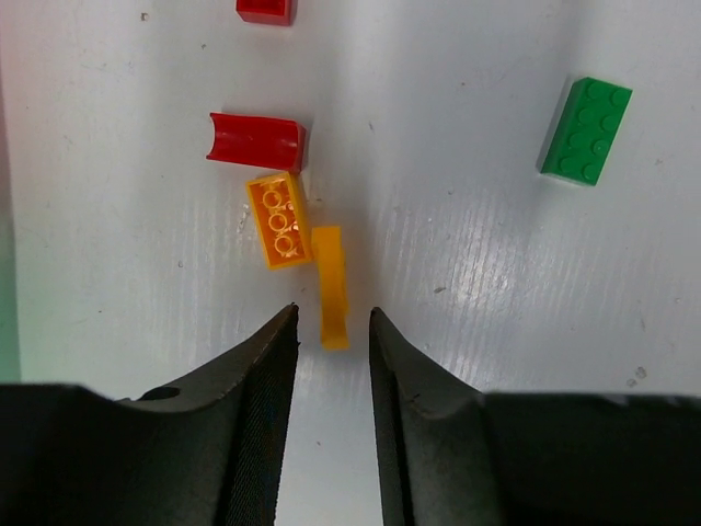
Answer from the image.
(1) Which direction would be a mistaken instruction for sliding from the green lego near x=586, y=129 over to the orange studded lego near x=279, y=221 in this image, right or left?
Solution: right
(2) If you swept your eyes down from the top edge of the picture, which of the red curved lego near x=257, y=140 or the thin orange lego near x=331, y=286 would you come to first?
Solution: the red curved lego
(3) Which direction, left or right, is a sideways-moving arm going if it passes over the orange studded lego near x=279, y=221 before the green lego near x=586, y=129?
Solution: right
